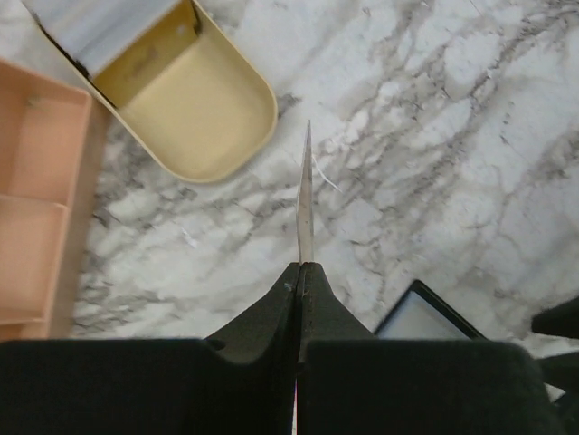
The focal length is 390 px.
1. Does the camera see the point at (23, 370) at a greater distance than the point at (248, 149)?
No.
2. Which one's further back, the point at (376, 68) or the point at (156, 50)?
The point at (376, 68).
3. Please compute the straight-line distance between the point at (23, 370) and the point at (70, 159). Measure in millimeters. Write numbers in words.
Three hundred nineteen millimetres.
